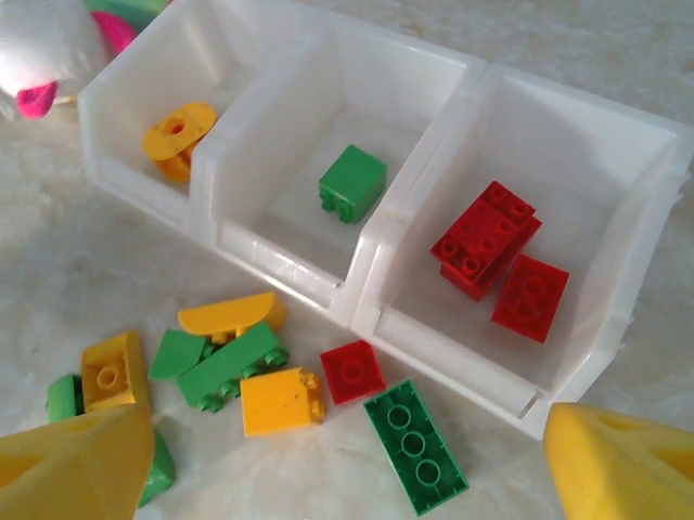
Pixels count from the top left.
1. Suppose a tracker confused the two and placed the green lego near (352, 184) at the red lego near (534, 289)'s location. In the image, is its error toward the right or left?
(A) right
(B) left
(A) right
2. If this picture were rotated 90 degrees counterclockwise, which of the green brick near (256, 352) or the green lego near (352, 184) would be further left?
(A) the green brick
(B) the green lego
(B) the green lego
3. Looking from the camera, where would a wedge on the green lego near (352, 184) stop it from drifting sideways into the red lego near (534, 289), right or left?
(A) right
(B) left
(A) right
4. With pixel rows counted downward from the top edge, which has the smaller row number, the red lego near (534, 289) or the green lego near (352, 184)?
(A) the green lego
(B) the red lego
(A) the green lego
